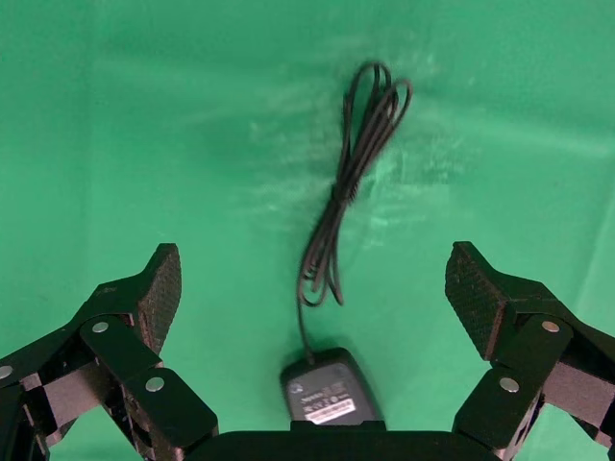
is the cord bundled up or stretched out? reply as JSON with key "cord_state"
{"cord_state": "bundled"}
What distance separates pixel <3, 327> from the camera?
Close to 0.257 metres.
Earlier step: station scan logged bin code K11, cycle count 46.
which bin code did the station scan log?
The station scan logged bin code K11.
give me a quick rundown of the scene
A black device with a white label and a bundled black cord is lying on a green surface. Two black gripper fingers are spread open, one on each side of the frame. Nothing is between the gripper's pads except the cord and the green background.
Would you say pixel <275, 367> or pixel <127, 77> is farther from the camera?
Pixel <275, 367> lies farther out.
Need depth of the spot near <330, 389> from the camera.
Approximately 0.280 metres.
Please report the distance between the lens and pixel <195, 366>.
The camera is 0.280 metres from pixel <195, 366>.
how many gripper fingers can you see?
two fingers
